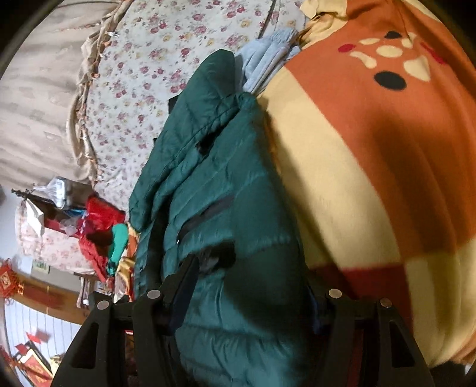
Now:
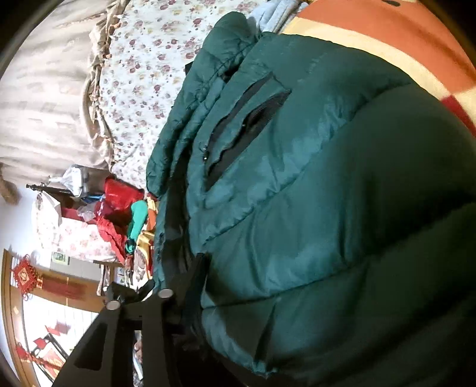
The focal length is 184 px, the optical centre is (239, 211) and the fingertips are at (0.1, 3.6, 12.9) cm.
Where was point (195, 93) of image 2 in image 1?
[173, 153]
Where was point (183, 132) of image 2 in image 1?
[162, 187]
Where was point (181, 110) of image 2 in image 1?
[159, 167]
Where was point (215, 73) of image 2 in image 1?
[192, 138]
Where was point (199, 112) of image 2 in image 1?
[176, 175]
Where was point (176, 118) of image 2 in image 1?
[155, 173]
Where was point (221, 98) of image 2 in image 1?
[195, 173]
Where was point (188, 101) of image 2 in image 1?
[165, 159]
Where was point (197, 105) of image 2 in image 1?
[174, 166]
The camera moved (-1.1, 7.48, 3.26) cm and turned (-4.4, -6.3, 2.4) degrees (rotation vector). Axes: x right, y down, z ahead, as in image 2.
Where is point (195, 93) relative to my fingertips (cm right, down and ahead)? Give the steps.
In image 1: (173, 153)
Lens distortion: too large to triangulate
Estimated depth ≈ 24.1 cm
Right of the camera ≈ -7.0 cm
Down from the camera ≈ -18.5 cm
Offset = (right, down, depth) − fingertips = (-7.0, -18.5, 24.1) − (0.1, 3.6, 12.9) = (-7.1, -22.1, 11.2) cm
Between the fingers? no
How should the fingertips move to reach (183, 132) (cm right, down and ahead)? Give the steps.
In image 1: (162, 187)
Lens distortion: too large to triangulate
Estimated depth ≈ 28.4 cm
Right of the camera ≈ -9.6 cm
Down from the camera ≈ -13.4 cm
Offset = (right, down, depth) − fingertips = (-9.6, -13.4, 28.4) − (0.1, 3.6, 12.9) = (-9.7, -17.0, 15.5) cm
Between the fingers? no
